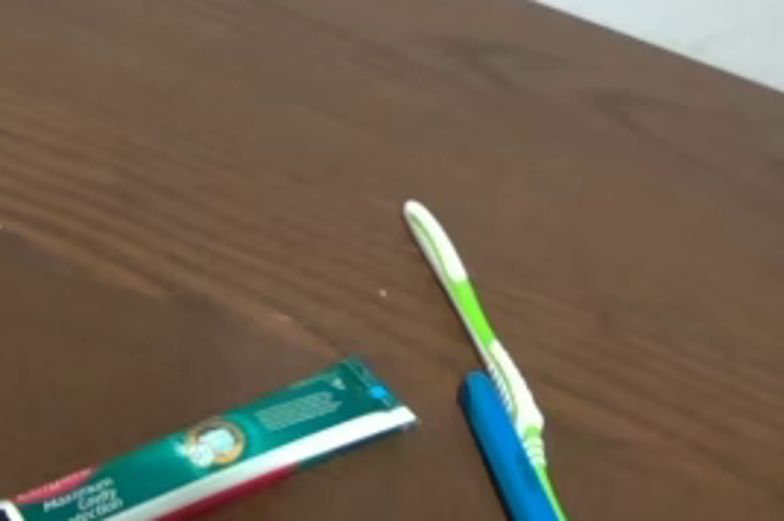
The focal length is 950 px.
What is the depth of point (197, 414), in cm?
28.9
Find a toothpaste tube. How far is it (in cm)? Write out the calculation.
Pixel: (138, 493)
Endpoints: (190, 429), (221, 502)
Size in pixels = sqrt((221 - 190)^2 + (502 - 429)^2) = 79 px
True size: about 2.1 cm
Distance from the camera = focal length * true size / size in pixels = 950 * 2.1 / 79 = 25.3 cm
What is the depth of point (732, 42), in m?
0.601
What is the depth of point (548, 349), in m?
0.359
